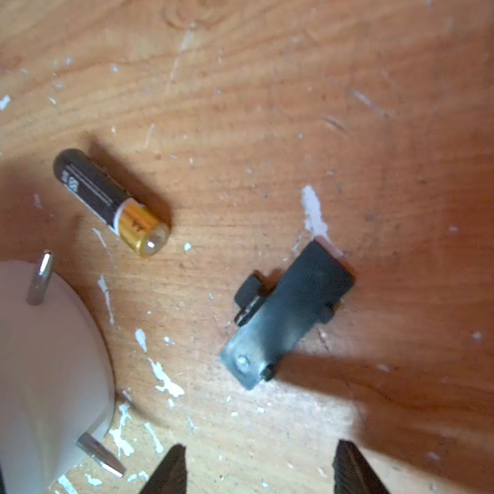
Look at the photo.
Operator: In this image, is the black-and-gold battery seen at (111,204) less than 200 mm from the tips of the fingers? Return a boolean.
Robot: true
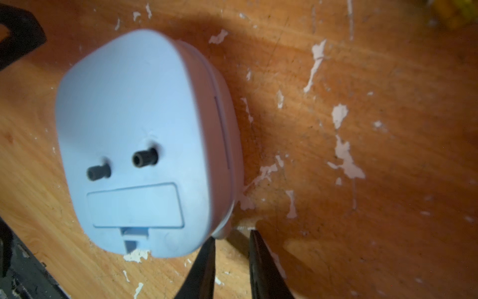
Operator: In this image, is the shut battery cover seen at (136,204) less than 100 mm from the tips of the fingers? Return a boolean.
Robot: true
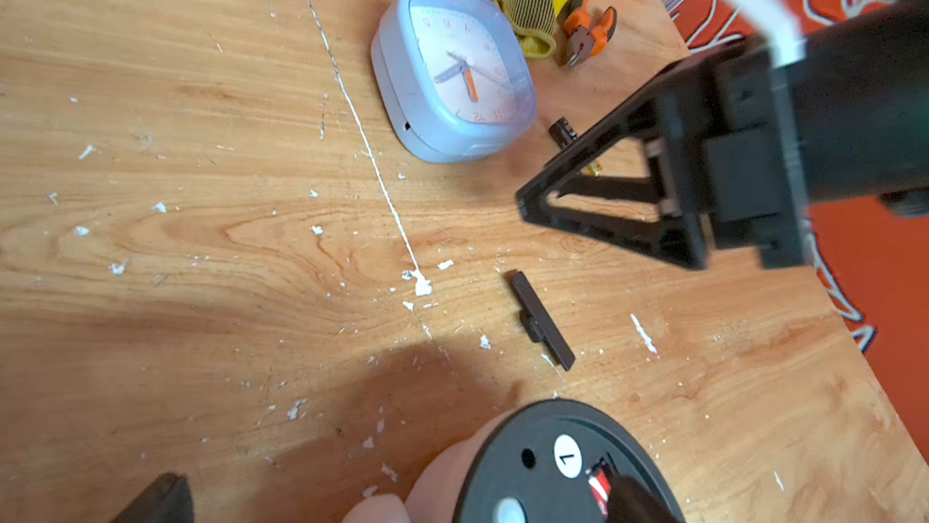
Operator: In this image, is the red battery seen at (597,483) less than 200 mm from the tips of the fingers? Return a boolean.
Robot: true
